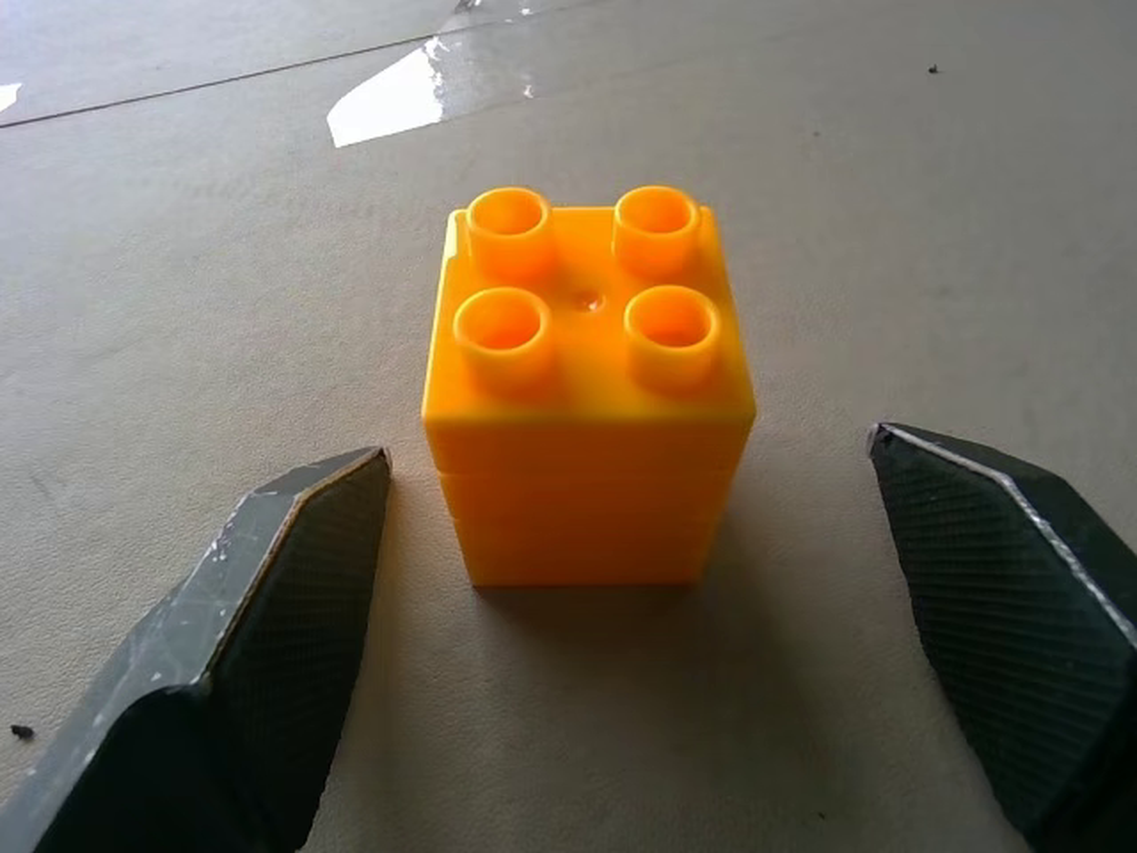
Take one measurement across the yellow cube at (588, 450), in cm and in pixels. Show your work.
Actual span ~ 4.8 cm
Edge pixels: (588, 208), (588, 585)
Apparent span = 585 - 208 = 377 px
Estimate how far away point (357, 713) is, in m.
0.09
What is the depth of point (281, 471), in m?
0.11
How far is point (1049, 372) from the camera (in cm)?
11.4
